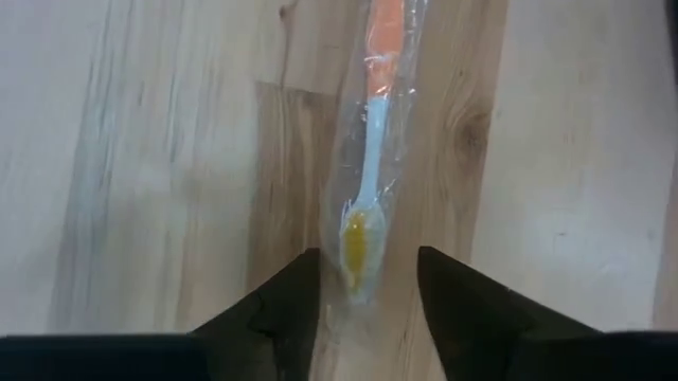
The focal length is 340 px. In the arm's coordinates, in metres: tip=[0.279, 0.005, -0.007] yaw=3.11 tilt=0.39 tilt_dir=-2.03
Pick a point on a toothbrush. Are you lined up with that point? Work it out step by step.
Toothbrush: at (363, 220)
Spot straight below the gripper: (372, 253)
Gap right in the picture ≈ -0.003 m
Gap up in the picture ≈ 0.011 m
Picture right, in the arm's axes = (cos(yaw), sin(yaw)) = (cos(3.11), sin(3.11)) = (-1.000, 0.032)
Picture up, in the arm's axes = (-sin(yaw), cos(yaw)) = (-0.032, -1.000)
Move = gap right × picture right + gap up × picture up = -0.003 × (-1.000, 0.032) + 0.011 × (-0.032, -1.000) = (0.003, -0.011) m
Goal = tip + move = (0.279, 0.005) + (0.003, -0.011) = (0.282, -0.006) m
Length of the move = √(0.003² + (-0.011)²) = 0.011 m
Lined up (within 0.02 m)? 0.011 < 0.02, so yes
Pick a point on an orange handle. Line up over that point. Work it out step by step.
Orange handle: at (387, 17)
Spot straight below the gripper: (372, 253)
Gap right in the picture ≈ 0.007 m
Gap up in the picture ≈ 0.079 m
Picture right, in the arm's axes = (cos(yaw), sin(yaw)) = (cos(3.11), sin(3.11)) = (-1.000, 0.032)
Picture up, in the arm's axes = (-sin(yaw), cos(yaw)) = (-0.032, -1.000)
Move = gap right × picture right + gap up × picture up = 0.007 × (-1.000, 0.032) + 0.079 × (-0.032, -1.000) = (-0.010, -0.079) m
Goal = tip + move = (0.279, 0.005) + (-0.010, -0.079) = (0.269, -0.074) m
Length of the move = √((-0.010)² + (-0.079)²) = 0.080 m
Lined up before moving (within 0.02 m)? 0.080 ≥ 0.02, so no
